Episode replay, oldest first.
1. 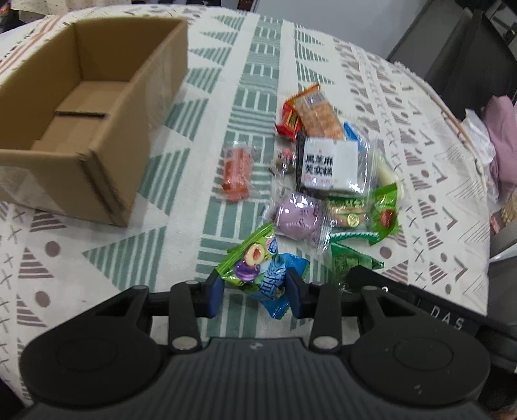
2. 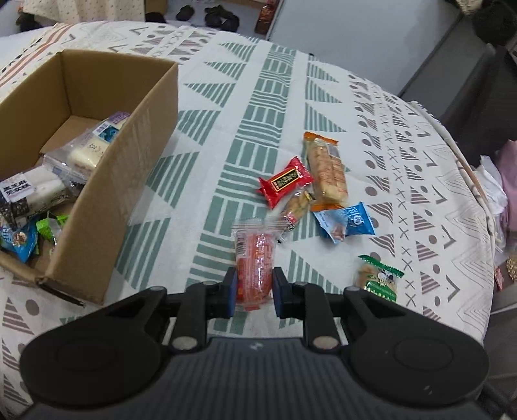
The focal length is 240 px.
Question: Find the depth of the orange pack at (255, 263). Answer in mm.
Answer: Somewhere near 146mm.

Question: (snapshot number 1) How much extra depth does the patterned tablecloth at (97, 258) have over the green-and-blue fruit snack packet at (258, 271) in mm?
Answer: The gap is 26mm.

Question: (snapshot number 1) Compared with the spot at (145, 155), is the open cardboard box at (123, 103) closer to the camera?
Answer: yes

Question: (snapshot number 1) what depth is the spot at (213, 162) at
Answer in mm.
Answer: Its depth is about 226mm.

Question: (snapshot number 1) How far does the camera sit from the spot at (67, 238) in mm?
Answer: I'd say 161mm.

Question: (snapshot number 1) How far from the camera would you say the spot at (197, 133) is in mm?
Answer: 235mm, roughly.

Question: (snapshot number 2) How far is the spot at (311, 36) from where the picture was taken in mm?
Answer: It's about 1099mm away.

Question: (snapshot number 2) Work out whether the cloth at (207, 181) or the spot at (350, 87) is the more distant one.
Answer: The spot at (350, 87) lies farther out.

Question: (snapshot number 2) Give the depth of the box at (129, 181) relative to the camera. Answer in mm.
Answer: I'd say 156mm.

